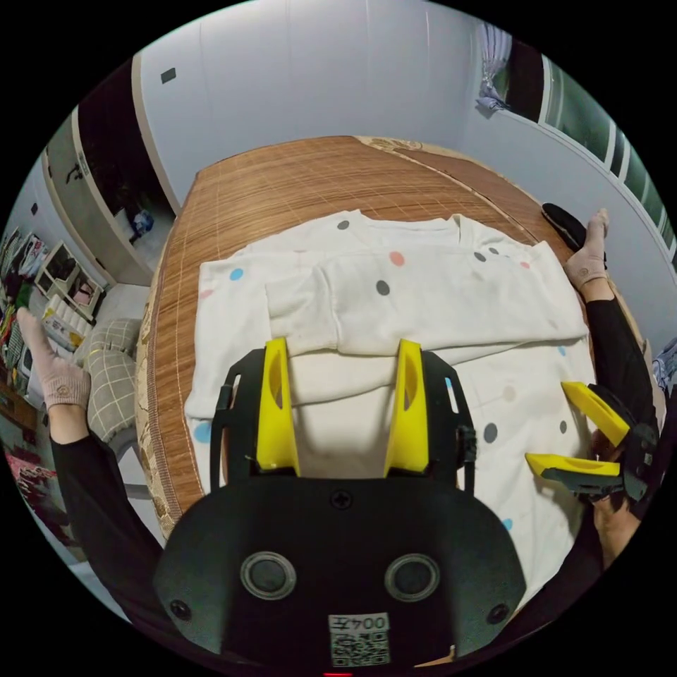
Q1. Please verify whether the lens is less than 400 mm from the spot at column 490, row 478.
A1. Yes.

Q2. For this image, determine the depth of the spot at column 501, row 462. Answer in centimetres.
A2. ~17.5 cm.

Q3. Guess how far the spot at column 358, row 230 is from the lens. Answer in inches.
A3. ~13.7 in.

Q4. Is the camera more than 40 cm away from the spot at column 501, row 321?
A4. No.

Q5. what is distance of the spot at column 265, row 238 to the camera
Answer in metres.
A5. ~0.320 m.

